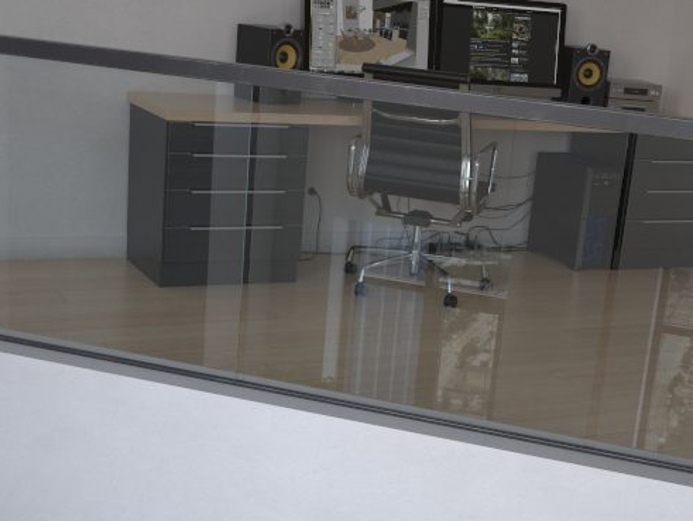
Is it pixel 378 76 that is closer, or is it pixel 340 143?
pixel 340 143

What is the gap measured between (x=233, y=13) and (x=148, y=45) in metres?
0.42

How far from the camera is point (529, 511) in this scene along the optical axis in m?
3.26

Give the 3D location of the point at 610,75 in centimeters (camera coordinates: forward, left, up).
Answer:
(674, -142, 99)

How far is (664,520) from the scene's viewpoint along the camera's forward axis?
314 centimetres

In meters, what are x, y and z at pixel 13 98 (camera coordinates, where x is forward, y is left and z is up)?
(3.66, 0.95, 0.46)

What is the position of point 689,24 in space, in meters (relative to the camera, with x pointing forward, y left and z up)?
(6.73, -1.84, 1.26)

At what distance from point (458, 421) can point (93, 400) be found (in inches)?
42.1

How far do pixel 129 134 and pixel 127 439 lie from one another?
2.86 feet

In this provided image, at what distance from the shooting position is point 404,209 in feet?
10.9

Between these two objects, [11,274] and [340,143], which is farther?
[11,274]

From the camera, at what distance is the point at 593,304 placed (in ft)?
10.5

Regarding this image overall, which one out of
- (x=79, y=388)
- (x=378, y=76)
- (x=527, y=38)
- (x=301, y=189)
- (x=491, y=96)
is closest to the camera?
(x=491, y=96)

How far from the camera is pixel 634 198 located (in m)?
3.11

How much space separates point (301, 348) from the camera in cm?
351

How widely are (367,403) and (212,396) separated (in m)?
0.44

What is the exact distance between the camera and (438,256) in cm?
332

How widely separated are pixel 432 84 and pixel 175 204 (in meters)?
1.96

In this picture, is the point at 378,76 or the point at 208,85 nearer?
the point at 208,85

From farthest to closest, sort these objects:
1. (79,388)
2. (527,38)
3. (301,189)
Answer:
1. (527,38)
2. (79,388)
3. (301,189)

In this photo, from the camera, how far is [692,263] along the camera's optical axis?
3.09m

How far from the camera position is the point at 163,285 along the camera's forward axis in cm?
362

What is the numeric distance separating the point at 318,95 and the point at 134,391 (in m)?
1.00
